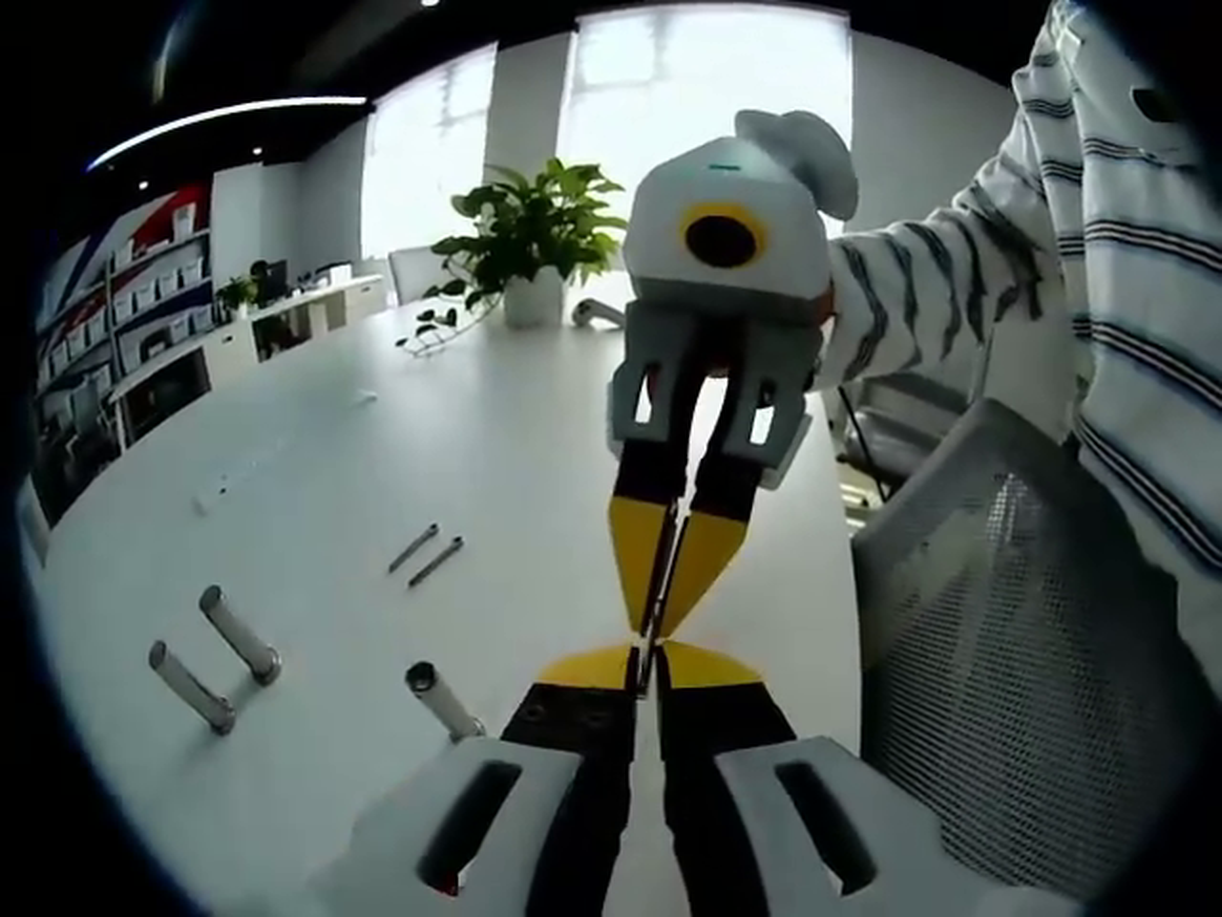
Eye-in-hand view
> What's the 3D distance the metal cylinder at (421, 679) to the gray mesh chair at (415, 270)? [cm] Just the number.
169.1
